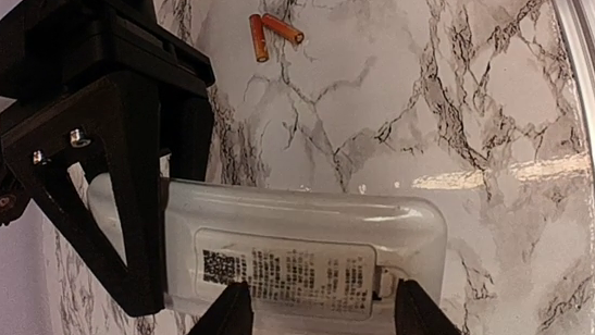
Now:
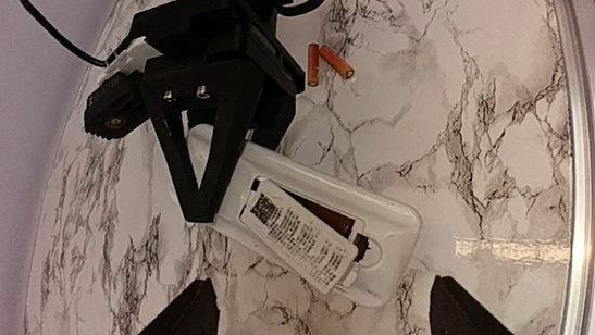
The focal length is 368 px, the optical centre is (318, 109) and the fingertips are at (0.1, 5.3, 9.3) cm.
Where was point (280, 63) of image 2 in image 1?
[173, 57]
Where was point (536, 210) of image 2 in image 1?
[546, 149]
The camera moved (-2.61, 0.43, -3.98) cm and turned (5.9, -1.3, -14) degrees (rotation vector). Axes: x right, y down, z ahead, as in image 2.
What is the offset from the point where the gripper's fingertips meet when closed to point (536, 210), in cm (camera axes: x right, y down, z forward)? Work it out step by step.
Match in image 1: (546, 149)
Lens distortion: too large to triangulate
Depth ≈ 21.9 cm
Right of the camera ≈ 15.2 cm
Down from the camera ≈ 7.1 cm
From the fingertips = (right, down, depth) - fingertips = (15.2, 7.1, 21.9) - (0.1, 5.3, 9.3) = (15.1, 1.8, 12.6) cm
Would closing now pinch that exact spot? no
